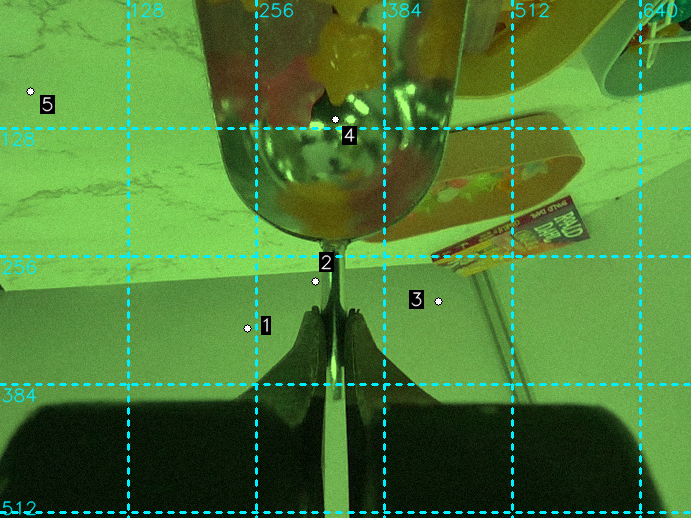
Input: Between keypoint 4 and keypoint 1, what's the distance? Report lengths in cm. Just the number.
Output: 48.1
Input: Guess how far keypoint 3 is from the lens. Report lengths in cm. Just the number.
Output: 71.2
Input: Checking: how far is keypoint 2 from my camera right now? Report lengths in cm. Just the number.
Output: 62.5
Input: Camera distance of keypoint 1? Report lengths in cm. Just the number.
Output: 55.6
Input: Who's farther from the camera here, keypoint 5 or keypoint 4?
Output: keypoint 5
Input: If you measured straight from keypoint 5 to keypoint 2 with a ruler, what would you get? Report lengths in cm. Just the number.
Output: 44.9
